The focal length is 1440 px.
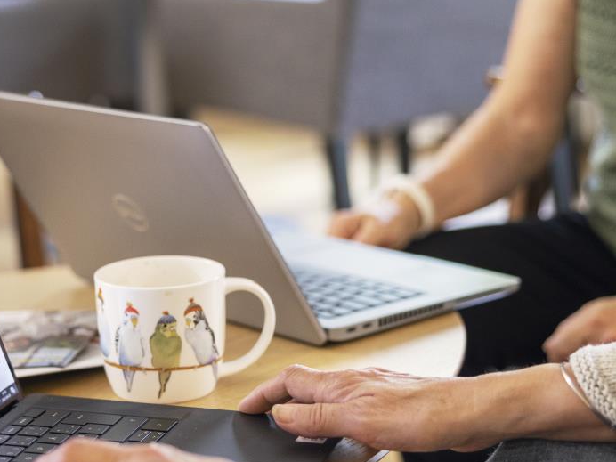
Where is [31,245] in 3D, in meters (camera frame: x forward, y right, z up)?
(1.85, -0.36, -0.02)

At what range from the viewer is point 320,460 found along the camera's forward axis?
936 mm

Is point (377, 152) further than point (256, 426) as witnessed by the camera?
Yes

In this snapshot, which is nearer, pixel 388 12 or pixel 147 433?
pixel 147 433

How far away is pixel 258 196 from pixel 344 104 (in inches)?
36.0

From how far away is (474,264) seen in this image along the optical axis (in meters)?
1.69

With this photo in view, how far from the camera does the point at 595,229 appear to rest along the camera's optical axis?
1.78 m

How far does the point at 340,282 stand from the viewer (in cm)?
132

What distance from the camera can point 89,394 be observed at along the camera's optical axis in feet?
3.57

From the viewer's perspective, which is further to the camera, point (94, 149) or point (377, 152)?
point (377, 152)

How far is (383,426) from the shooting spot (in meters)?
0.96

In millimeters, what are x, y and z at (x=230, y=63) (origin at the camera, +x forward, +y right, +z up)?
(3505, -190, 410)

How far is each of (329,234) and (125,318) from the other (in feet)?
1.85

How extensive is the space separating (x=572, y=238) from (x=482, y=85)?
1806 mm

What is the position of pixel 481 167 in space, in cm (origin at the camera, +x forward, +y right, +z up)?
(181, 21, 8)

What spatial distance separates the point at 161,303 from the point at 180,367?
0.05m

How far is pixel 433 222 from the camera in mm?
1689

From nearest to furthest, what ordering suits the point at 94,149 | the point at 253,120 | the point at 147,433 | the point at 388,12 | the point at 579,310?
the point at 147,433 → the point at 94,149 → the point at 579,310 → the point at 388,12 → the point at 253,120

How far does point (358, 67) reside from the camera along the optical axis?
3254mm

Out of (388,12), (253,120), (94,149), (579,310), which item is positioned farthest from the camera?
(253,120)

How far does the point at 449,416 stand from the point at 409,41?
238 centimetres

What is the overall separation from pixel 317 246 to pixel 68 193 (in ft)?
0.93

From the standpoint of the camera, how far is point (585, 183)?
1.87 metres
